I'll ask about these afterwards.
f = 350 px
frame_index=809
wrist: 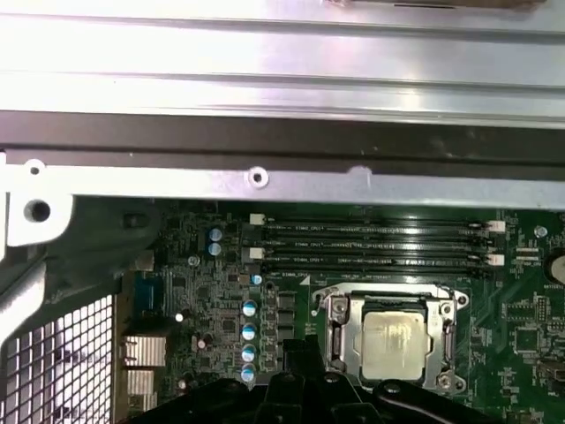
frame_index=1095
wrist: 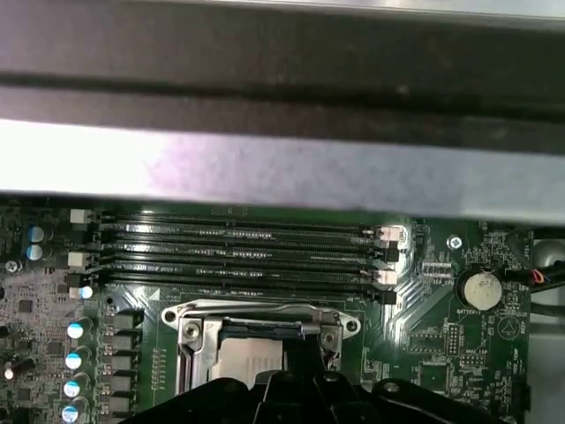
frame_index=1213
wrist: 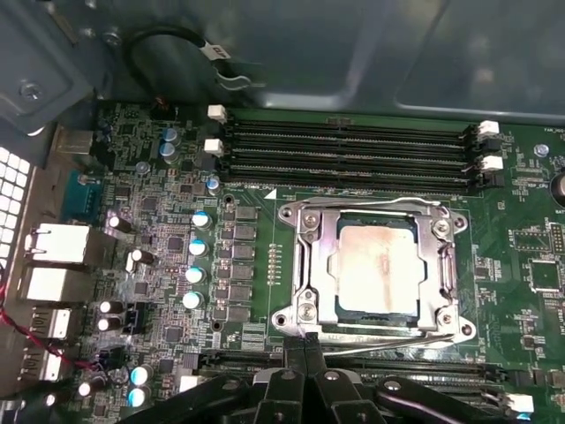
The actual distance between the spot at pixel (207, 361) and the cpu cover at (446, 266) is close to 0.126 m.
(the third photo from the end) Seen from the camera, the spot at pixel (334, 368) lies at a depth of 0.221 m.
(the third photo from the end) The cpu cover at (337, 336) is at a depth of 0.222 m.
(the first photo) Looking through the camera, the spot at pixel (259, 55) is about 0.250 m away.
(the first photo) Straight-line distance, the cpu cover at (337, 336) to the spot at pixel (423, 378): 0.061 m.
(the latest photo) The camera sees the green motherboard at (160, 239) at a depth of 0.185 m.
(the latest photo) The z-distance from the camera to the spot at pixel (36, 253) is 0.152 m.
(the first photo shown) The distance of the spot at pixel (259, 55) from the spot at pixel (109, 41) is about 0.108 m.
